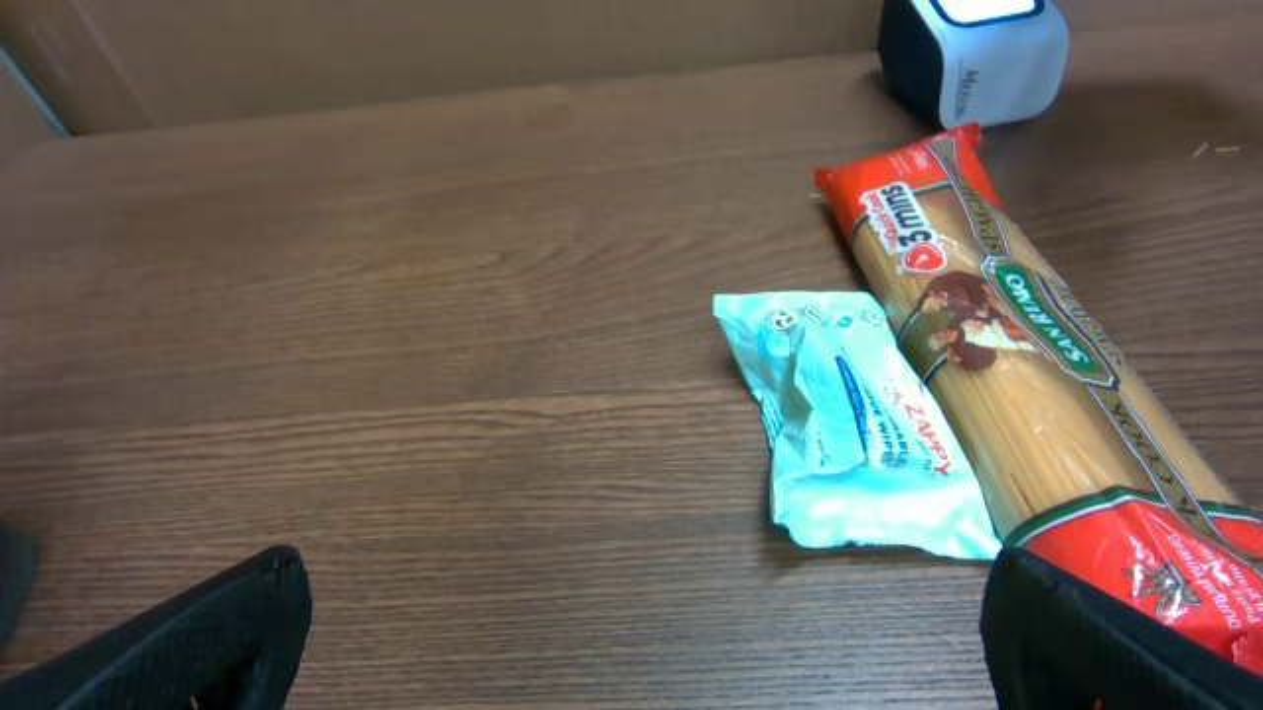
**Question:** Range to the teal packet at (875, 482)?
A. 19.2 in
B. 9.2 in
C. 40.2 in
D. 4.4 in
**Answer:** B.

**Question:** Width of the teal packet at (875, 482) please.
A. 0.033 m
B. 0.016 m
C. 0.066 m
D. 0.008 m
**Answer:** C.

